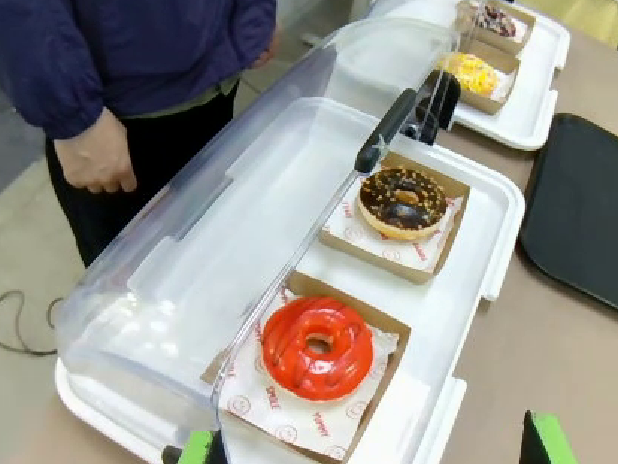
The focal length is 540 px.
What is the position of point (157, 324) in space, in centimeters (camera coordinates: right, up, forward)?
(-13.5, -8.1, 46.3)

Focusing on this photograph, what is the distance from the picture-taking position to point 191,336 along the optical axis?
45.9 cm

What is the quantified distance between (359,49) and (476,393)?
0.352 metres

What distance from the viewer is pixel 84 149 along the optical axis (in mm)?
572

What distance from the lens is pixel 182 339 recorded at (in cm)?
45.6

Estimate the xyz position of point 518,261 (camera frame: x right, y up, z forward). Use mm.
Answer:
(228, -30, 559)

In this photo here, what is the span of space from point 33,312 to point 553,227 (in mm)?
1366

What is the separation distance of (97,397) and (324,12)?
2.266 meters

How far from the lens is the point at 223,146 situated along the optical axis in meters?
0.540

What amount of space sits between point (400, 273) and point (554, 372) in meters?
0.182

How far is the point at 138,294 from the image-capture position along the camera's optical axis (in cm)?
46.8

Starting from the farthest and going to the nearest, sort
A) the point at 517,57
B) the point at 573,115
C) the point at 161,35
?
the point at 517,57, the point at 573,115, the point at 161,35

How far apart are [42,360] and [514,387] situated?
4.179ft

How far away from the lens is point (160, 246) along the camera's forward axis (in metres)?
0.482

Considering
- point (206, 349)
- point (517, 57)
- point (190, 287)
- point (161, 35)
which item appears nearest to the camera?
point (206, 349)

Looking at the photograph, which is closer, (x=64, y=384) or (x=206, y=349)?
(x=64, y=384)

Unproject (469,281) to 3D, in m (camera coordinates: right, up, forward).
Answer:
(0.161, -0.048, 0.527)

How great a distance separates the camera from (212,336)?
18.11 inches

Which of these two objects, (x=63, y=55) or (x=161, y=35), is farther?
(x=161, y=35)

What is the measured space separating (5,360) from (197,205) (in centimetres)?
113.6

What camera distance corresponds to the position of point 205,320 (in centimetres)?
47.0

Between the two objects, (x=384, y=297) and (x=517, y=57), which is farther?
(x=517, y=57)

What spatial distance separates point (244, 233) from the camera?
53.8cm
